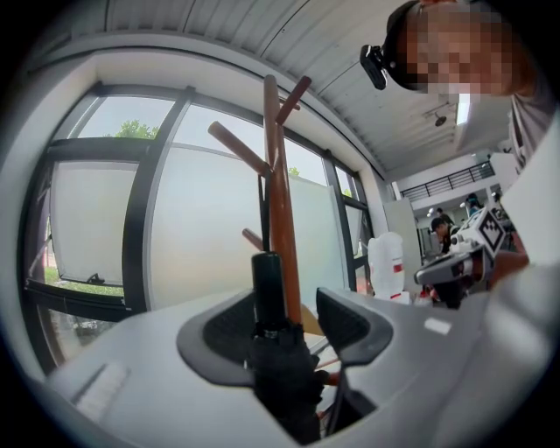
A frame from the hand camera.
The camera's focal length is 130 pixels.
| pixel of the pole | x=283, y=209 |
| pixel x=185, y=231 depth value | 24.6 in |
